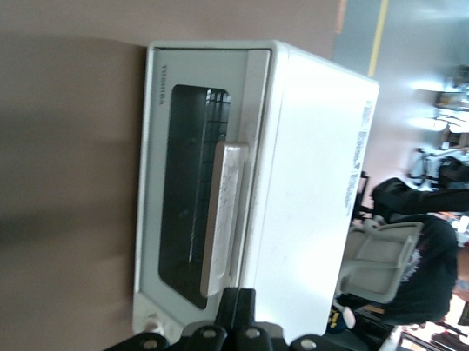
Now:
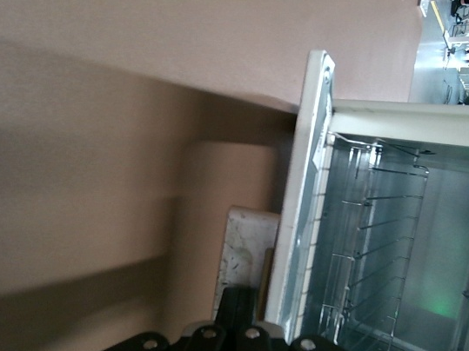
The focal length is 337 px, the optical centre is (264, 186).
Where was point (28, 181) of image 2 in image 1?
out of view
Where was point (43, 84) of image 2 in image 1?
out of view
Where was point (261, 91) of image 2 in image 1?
[99, 34]
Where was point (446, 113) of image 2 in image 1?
[216, 46]
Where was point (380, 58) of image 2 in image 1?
[276, 4]
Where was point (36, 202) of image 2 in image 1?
out of view
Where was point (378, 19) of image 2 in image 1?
out of view
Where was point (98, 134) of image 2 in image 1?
out of view
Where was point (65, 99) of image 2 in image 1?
out of view
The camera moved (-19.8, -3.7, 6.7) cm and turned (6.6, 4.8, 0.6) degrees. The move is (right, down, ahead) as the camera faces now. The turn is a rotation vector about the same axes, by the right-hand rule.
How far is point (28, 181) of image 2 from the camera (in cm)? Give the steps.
Match in image 1: out of view, so can't triangulate
Estimated depth ~ 15.1 cm
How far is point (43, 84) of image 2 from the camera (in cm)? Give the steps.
Match in image 1: out of view, so can't triangulate
Estimated depth ~ 14.9 cm
